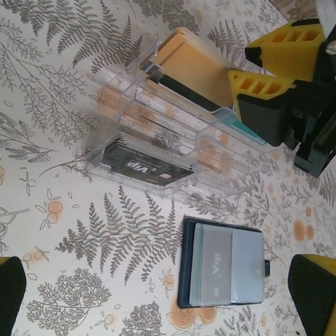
Is the black card near (145, 162) less than 9.9 centimeters from the gripper's fingertips? Answer yes or no. -> no
